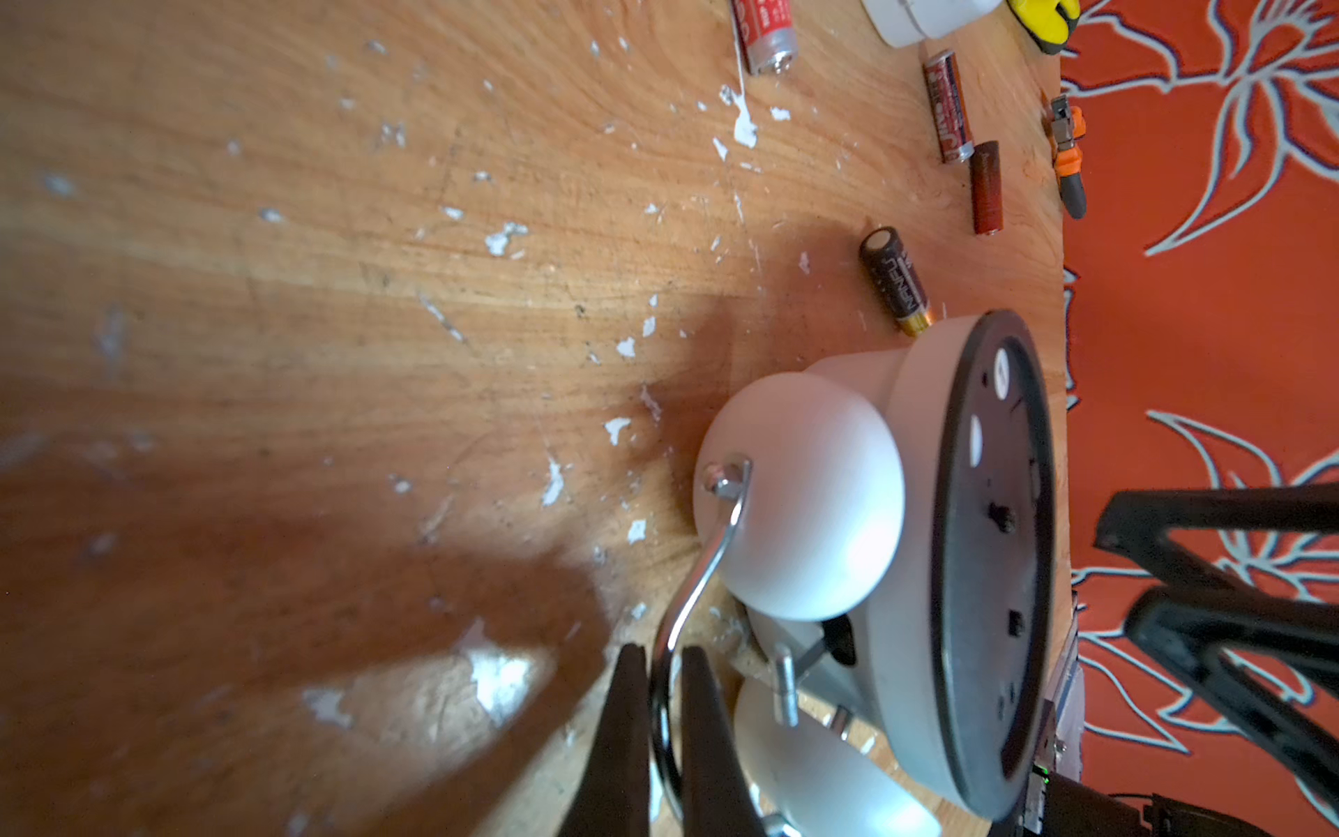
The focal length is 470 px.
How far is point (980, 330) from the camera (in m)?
0.112
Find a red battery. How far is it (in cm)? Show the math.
Pixel: (778, 30)
Edge pixels: (741, 39), (793, 28)
Apparent span = √((793 − 741)² + (39 − 28)²) = 53 px
Physical span ≈ 1.4 cm
Depth = focal length × physical span / apparent span = 470 × 1.4 / 53 = 12.4 cm
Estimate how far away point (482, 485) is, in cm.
8.4
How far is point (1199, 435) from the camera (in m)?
0.485
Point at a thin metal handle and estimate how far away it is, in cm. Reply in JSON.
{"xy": [727, 478], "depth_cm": 9.6}
